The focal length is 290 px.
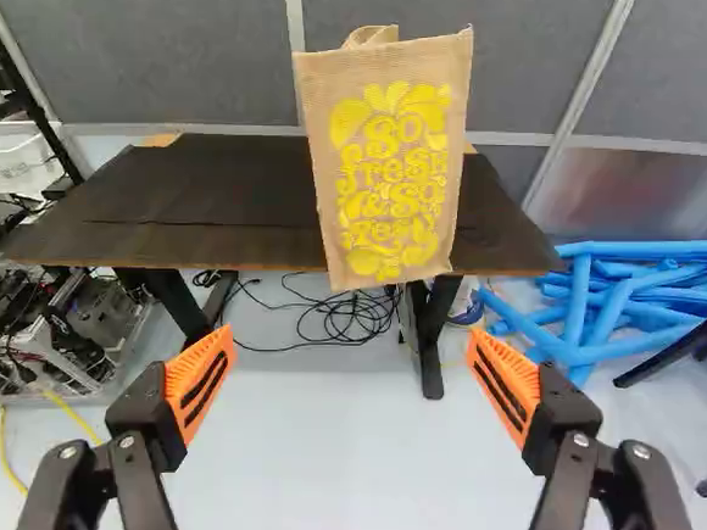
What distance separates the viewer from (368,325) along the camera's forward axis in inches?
48.58

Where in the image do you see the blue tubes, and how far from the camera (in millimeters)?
(635, 305), 1142 millimeters

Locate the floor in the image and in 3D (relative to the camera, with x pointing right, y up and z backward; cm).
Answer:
[340,458], at (-3.9, -59.2, -86.9)

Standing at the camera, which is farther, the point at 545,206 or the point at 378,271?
the point at 545,206

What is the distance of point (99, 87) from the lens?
92.5 cm

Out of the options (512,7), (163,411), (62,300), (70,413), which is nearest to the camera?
(163,411)

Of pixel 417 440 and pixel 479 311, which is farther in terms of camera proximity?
pixel 479 311

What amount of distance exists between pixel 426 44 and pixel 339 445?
1.00 meters

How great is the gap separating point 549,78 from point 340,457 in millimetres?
1365

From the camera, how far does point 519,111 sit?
39.67 inches

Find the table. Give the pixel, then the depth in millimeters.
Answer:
[224, 202], 681 millimeters

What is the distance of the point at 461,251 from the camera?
576 mm

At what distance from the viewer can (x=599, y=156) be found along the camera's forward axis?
1100 millimetres

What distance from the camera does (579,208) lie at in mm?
1238

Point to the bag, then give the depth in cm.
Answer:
[393,165], 40.7 cm

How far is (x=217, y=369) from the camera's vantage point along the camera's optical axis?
6.10 inches

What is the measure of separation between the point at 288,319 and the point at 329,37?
99.4 centimetres

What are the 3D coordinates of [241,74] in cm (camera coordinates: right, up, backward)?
(-34.3, 58.6, -91.1)

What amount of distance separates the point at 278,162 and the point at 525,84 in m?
0.83

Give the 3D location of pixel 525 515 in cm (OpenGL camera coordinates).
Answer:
(48.3, -70.3, -77.9)

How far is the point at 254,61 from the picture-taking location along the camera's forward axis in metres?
0.89
